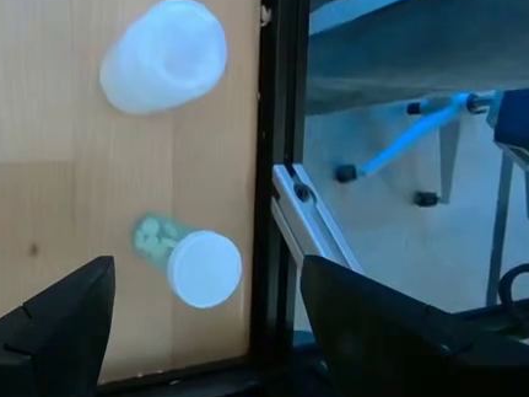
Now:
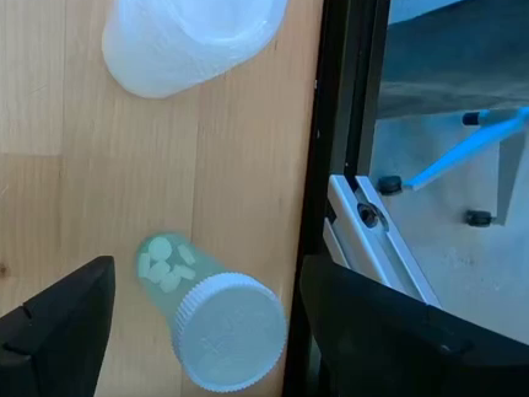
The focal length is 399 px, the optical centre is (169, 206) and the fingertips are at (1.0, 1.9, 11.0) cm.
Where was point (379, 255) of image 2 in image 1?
[312, 224]
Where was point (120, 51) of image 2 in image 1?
[115, 83]
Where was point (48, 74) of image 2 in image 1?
[61, 100]
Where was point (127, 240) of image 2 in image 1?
[125, 221]
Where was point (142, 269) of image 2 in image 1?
[139, 242]
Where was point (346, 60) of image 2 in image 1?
[279, 77]
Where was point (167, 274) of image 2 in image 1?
[157, 245]
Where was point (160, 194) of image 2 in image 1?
[147, 185]
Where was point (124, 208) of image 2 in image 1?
[122, 197]
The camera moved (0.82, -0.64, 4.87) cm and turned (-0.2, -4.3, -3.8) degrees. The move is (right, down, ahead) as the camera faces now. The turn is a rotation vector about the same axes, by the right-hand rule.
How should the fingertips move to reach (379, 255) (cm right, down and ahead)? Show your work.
Same point in image 1: (312, 224)
Lens distortion: small
Corrected for the turn = (312, 224) rotated by (0.2, 4.3, 3.8) degrees = (345, 234)
Disparity in x = 345 - 379 = -34 px
Pixels from centre = 345 - 169 = 176 px
Depth = (focal length * move right - pixels from centre * move ahead) / disparity = (399 * 0.82 - 176 * 4.87) / (-34) = (327.18 - 857.12) / (-34) = -529.94 / (-34) = 15.6 cm
Right of the camera = (x - centre x) * depth / focal length = (379 - 169) * 15.6 / 399 = 8.2 cm
Down from the camera = (y - centre y) * depth / focal length = (255 - 206) * 15.6 / 399 = 1.9 cm
Offset = (right, down, depth) - fingertips = (8.2, 1.9, 15.6) - (1.0, 1.9, 11.0) = (7.2, 0.0, 4.6) cm
Is that point where the fingertips would close? no
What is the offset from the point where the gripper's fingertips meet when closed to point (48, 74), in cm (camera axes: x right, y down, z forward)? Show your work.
Same point in image 1: (61, 100)
Lens distortion: small
Corrected for the turn = (61, 100) rotated by (0.2, 4.3, 3.8) degrees = (100, 94)
Disparity in x = 100 - 48 = 52 px
Pixels from centre = 100 - 169 = -69 px
Depth = (focal length * move right - pixels from centre * move ahead) / disparity = (399 * 0.82 - (-69) * 4.87) / 52 = (327.18 - (-336.03)) / 52 = 663.21 / 52 = 12.8 cm
Right of the camera = (x - centre x) * depth / focal length = (48 - 169) * 12.8 / 399 = -3.9 cm
Down from the camera = (y - centre y) * depth / focal length = (74 - 206) * 12.8 / 399 = -4.2 cm
Offset = (right, down, depth) - fingertips = (-3.9, -4.2, 12.8) - (1.0, 1.9, 11.0) = (-4.9, -6.1, 1.8) cm
Is that point where the fingertips would close? no
